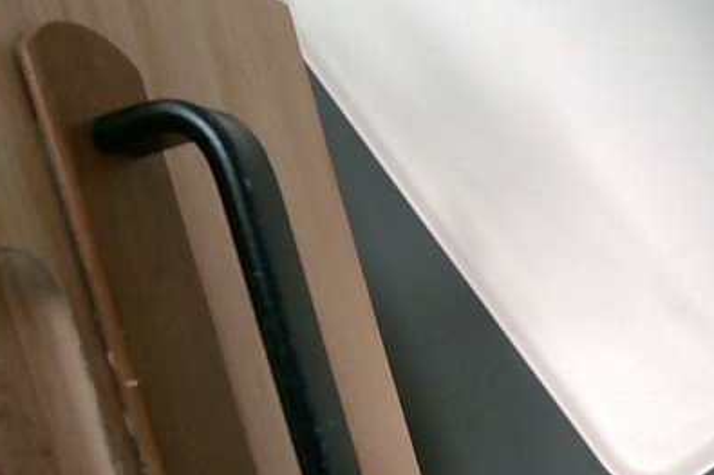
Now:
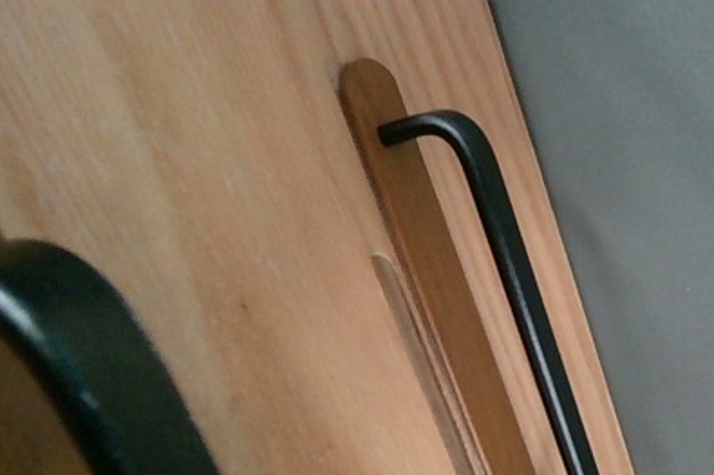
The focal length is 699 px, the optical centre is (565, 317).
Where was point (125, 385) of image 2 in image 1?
on the gripper
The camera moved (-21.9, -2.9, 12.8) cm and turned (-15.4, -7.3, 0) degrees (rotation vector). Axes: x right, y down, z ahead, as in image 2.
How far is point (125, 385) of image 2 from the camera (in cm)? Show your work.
Same point in image 1: it moves with the camera, so can't triangulate
Depth ≈ 7.5 cm
